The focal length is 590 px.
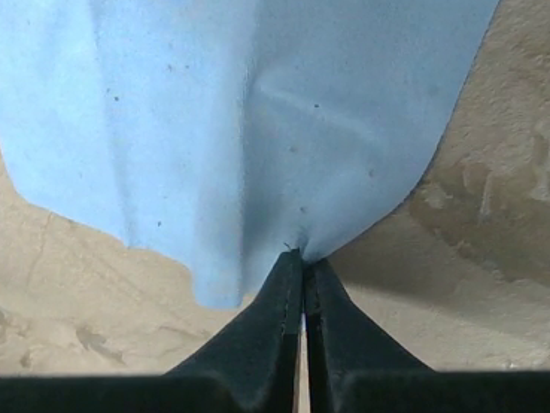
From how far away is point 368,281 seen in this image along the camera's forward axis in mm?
145

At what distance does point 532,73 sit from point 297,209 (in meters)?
0.063

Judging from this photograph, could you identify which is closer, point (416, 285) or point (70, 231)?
point (416, 285)

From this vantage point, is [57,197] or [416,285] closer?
[416,285]

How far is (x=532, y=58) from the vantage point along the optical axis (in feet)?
0.324

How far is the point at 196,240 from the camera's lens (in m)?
0.166

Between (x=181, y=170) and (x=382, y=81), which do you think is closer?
(x=382, y=81)

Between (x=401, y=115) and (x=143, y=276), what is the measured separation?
0.349ft

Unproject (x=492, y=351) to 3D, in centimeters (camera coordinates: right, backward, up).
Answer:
(5.3, -13.9, -3.5)

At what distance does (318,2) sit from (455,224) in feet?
0.179

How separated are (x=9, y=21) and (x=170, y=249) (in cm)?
7.3

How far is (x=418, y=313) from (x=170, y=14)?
0.091 meters

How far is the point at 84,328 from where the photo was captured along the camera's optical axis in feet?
0.739

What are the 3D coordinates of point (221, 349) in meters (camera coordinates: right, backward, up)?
(-0.008, -0.088, -0.021)

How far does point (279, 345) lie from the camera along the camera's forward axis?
3.55 inches

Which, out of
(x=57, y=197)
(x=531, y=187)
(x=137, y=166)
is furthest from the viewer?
(x=57, y=197)

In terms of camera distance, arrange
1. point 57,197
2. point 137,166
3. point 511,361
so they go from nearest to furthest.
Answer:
point 511,361
point 137,166
point 57,197

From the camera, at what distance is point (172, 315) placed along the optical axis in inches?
7.62

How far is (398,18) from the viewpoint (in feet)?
0.348

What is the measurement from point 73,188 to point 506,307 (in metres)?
0.127

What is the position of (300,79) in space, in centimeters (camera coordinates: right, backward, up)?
(0.5, -12.1, 2.6)

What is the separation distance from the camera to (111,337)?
220 mm

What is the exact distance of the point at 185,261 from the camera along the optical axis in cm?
17.5
